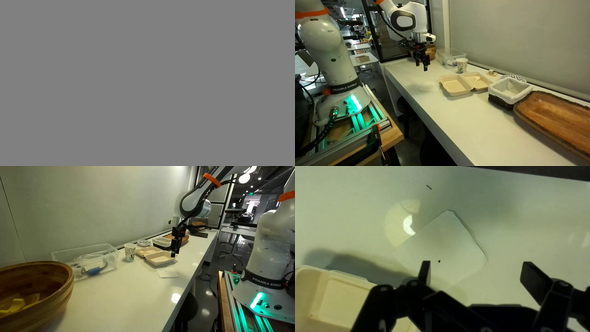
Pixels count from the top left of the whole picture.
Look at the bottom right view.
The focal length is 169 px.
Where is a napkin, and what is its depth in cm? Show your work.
Pixel: (442, 244)
Edge pixels: (421, 230), (459, 281)
Apparent size = sqrt((459 - 421)^2 + (281 - 230)^2) = 64 px
True size: about 11.7 cm
Depth = focal length * true size / apparent size = 169 * 11.7 / 64 = 30.9 cm
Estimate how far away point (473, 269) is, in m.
0.307
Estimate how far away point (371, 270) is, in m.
0.290
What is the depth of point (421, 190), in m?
0.257
